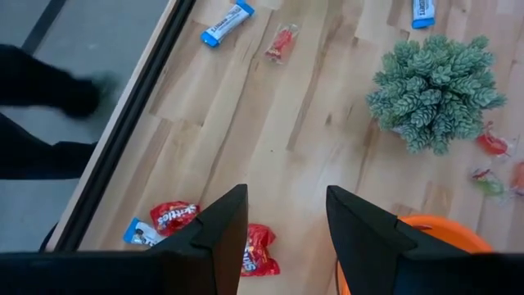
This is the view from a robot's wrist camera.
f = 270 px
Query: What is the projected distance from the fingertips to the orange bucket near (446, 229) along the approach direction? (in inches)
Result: 4.9 in.
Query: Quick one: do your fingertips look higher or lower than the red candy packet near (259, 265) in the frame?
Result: Higher.
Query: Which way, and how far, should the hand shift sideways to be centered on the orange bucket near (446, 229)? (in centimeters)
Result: Right 17.2 cm.
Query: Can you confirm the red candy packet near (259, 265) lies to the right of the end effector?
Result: No.
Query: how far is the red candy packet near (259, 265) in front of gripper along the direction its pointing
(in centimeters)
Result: 18.3 cm.
